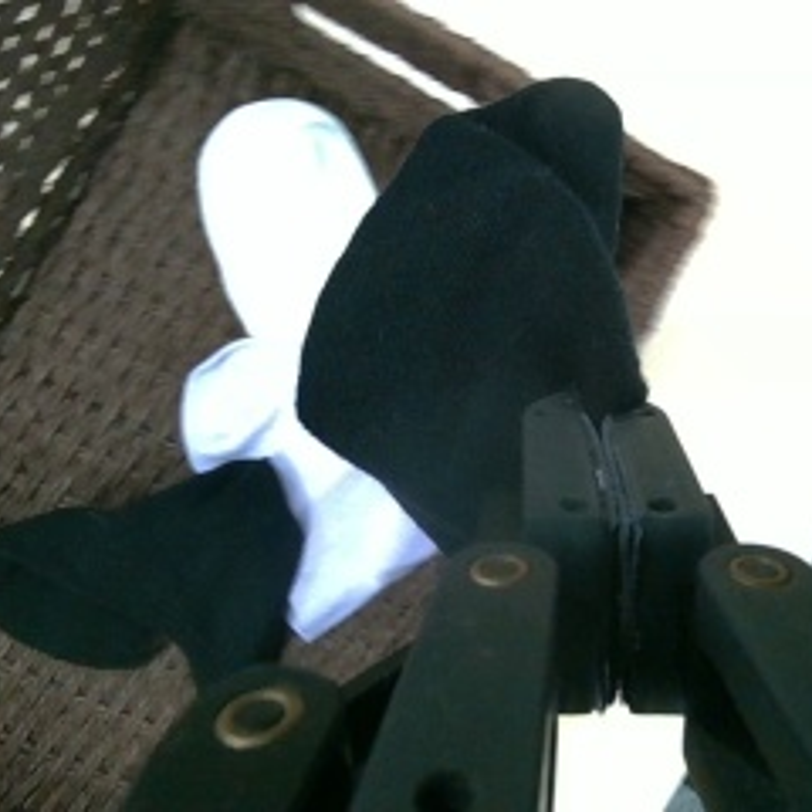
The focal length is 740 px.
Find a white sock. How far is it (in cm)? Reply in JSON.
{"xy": [275, 255], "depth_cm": 34.5}
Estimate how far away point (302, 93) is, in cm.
34.9
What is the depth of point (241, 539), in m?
0.322
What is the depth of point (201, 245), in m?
0.350
